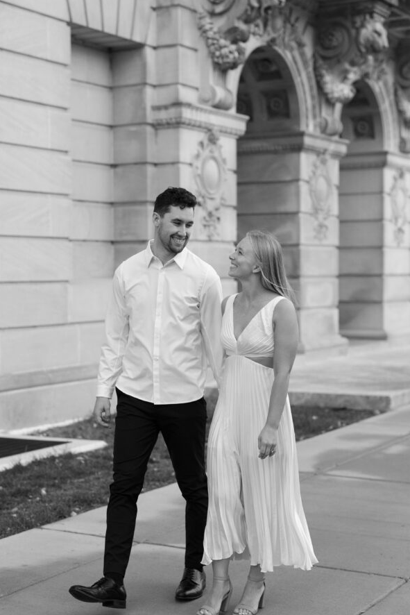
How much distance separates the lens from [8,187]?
34.7 feet

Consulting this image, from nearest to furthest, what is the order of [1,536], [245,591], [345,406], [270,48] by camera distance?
1. [245,591]
2. [1,536]
3. [345,406]
4. [270,48]

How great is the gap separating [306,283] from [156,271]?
11.1 m

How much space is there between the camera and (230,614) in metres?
5.08

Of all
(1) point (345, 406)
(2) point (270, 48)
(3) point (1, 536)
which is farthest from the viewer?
(2) point (270, 48)

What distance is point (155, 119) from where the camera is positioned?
12.9 meters

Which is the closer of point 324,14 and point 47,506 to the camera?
point 47,506

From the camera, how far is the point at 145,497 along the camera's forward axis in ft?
25.0

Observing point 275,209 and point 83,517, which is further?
point 275,209

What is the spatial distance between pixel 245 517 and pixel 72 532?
6.09ft

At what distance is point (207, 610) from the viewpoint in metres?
4.96

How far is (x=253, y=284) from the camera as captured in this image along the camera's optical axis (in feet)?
16.8

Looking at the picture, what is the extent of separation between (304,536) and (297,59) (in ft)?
39.1

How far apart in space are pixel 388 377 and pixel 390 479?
18.9 feet

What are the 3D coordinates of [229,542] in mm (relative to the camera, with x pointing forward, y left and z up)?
(5046, -112, -1057)

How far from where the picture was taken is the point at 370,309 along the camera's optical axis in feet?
62.0

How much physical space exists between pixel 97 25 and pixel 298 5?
16.4ft

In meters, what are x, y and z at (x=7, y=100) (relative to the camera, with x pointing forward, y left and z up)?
(10.52, 1.84, 1.93)

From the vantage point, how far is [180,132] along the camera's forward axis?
42.3 feet

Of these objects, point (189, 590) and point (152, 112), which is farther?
point (152, 112)

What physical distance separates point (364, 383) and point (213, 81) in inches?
158

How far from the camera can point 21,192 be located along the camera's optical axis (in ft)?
35.2

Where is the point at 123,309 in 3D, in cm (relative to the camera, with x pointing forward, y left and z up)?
(549, 40, -1)
